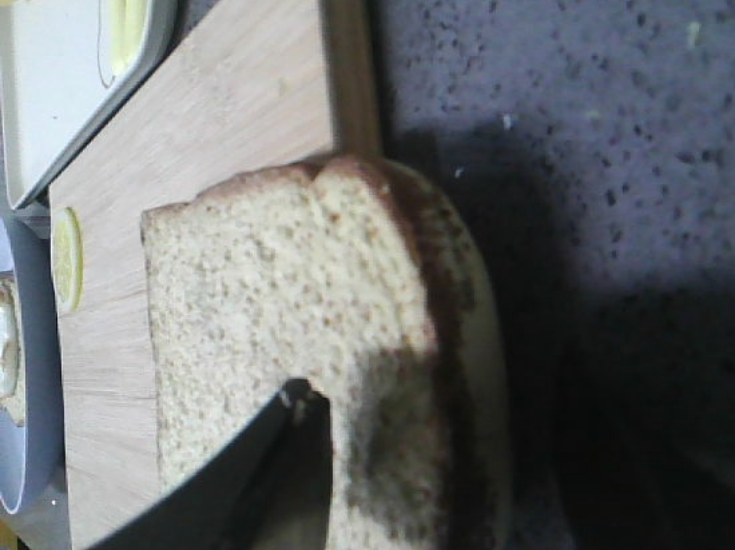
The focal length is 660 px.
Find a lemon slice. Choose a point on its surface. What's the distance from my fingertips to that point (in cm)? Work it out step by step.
Where the fingertips would meet: at (440, 423), depth ≈ 11.7 cm
Lemon slice: at (67, 248), depth ≈ 36.5 cm
Ahead = object depth − fingertip depth = 36.5 − 11.7 = 24.8 cm
Right of the fingertips ≈ -19.9 cm
Down from the fingertips ≈ -2.9 cm
Total distance = √(ahead² + right² + down²) = √(24.8² + (-19.9)² + (-2.9)²) = 31.9 cm
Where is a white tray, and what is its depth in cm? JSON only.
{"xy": [60, 91], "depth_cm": 44.1}
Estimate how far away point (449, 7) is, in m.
0.161
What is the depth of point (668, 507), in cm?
7.4
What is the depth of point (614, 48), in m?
0.127
